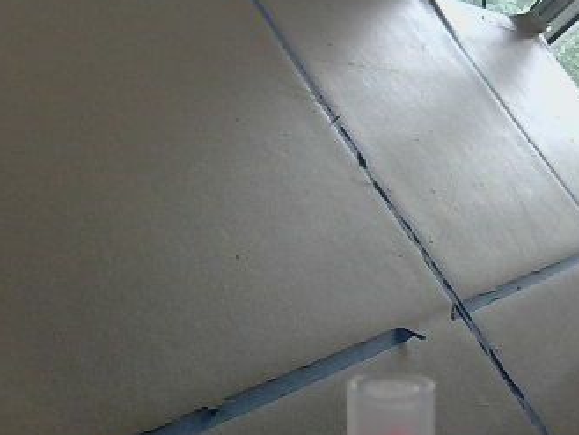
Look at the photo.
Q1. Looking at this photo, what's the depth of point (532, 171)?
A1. 35.2 in

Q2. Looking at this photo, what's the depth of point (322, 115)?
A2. 24.9 in

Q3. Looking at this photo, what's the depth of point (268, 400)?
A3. 15.9 in

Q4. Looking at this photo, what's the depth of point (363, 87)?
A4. 28.4 in

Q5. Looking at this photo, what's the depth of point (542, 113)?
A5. 42.4 in

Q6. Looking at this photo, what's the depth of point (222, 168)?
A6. 19.7 in

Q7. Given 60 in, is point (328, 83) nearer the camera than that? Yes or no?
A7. yes

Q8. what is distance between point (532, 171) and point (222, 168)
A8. 19.7 in

